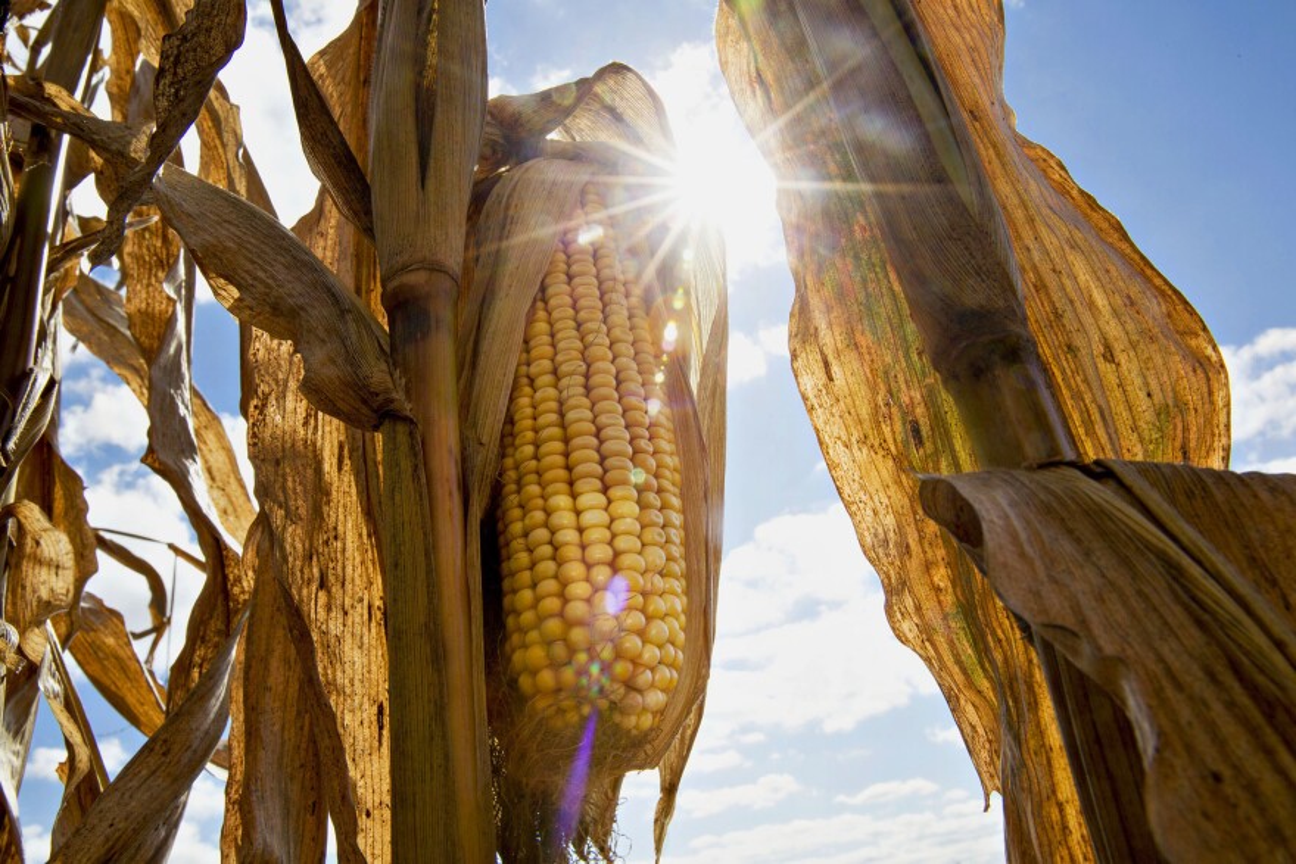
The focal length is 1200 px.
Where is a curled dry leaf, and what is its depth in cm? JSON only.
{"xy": [131, 368], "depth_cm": 57.3}
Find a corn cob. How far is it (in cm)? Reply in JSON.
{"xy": [591, 490], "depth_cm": 34.5}
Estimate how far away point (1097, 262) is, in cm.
38.4
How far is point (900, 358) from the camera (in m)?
0.399
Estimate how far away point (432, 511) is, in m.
0.301
